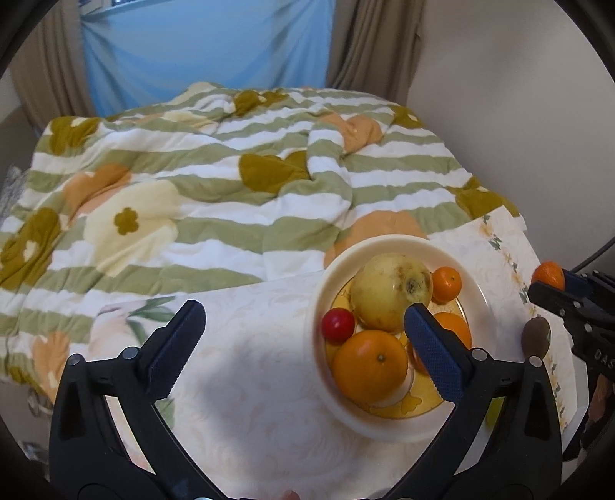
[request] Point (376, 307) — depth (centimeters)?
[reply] 16.9 centimetres
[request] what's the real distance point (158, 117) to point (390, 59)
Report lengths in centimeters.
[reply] 116.4 centimetres
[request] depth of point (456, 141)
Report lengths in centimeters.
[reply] 86.3 centimetres
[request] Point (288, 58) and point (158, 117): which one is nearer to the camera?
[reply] point (158, 117)
